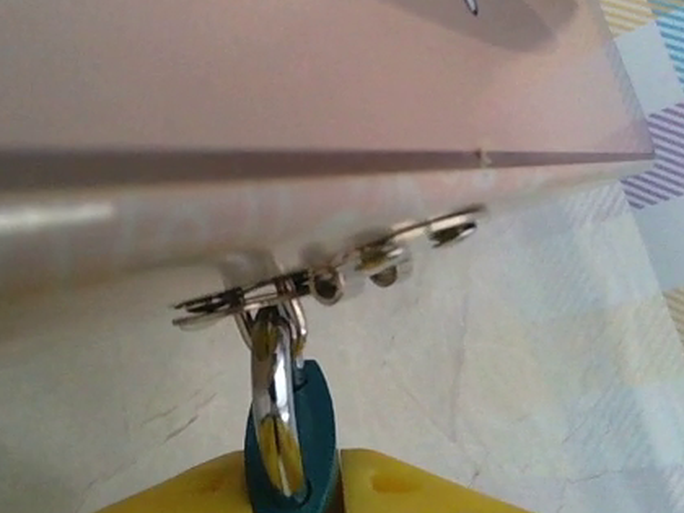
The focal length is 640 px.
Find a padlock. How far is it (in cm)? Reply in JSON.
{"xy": [293, 469], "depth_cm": 7.2}
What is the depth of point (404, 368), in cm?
19.8
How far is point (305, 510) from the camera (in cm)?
7.1
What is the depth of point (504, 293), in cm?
28.3
